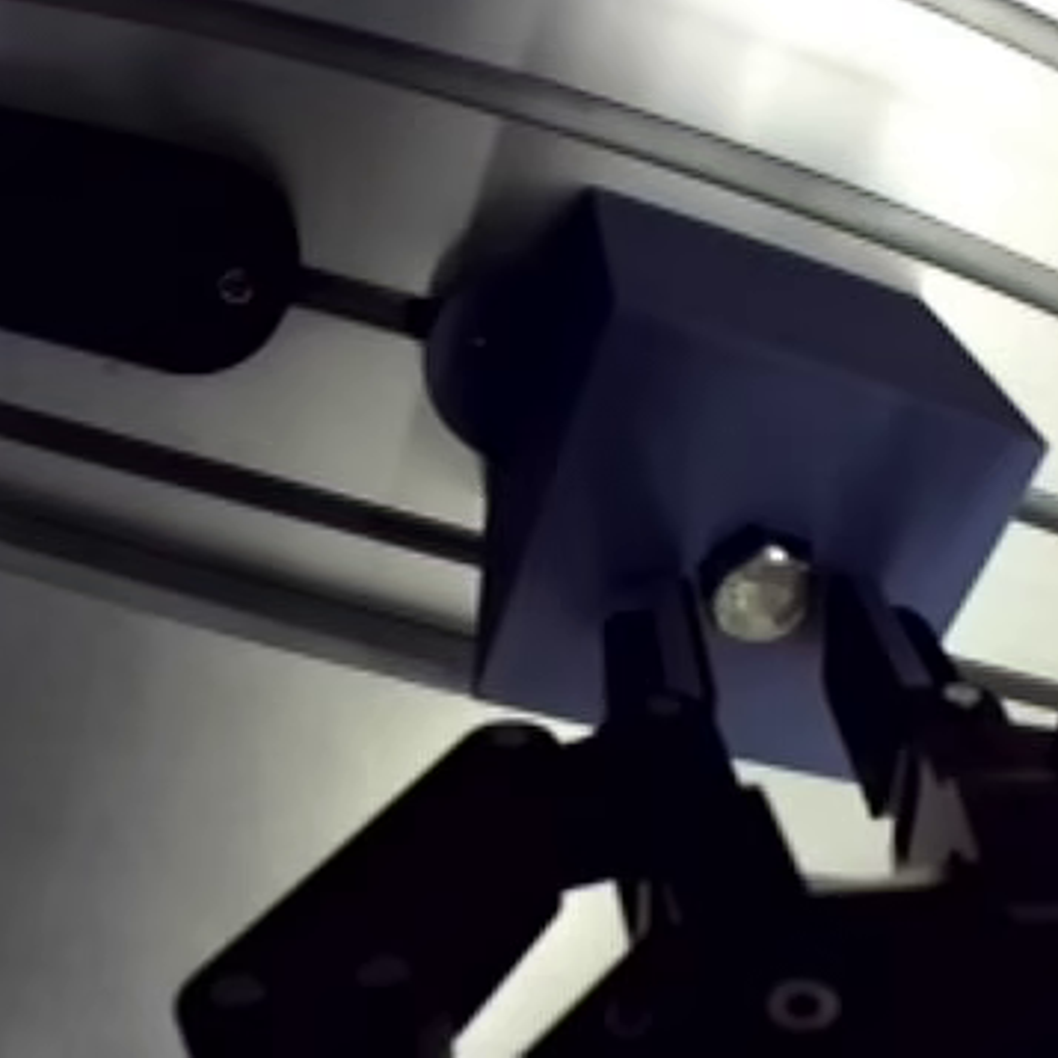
- the small bright metal bolt at (760, 594) real width: 0.7 inches
- estimated 3D distance, the small bright metal bolt at (760, 594) to the blue-grey square plastic block at (697, 389): 1.4 inches
- measured depth of the small bright metal bolt at (760, 594): 7.0 inches
